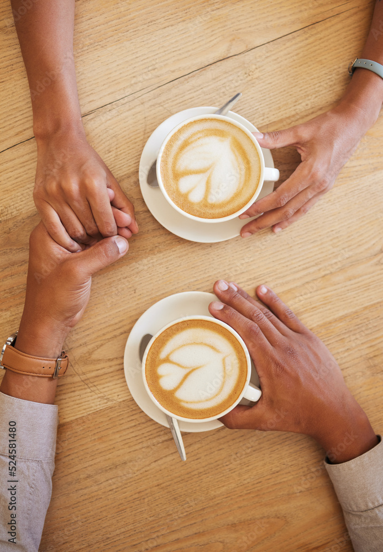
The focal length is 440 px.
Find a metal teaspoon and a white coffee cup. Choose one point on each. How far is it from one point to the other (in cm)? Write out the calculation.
Metal teaspoon: pixel (169, 419), depth ≈ 47.6 cm
White coffee cup: pixel (263, 175), depth ≈ 45.4 cm
Gap across the image ≈ 27.5 cm
Depth gap = 47.6 − 45.4 = 2.2 cm
Total distance = √(gap across the image² + depth gap²) = √(27.5² + 2.2²) = 27.6 cm
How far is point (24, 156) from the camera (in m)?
0.503
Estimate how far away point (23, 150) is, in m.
0.503
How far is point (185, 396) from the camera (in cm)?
46.5
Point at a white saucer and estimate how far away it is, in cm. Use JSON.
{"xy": [152, 327], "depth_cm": 49.6}
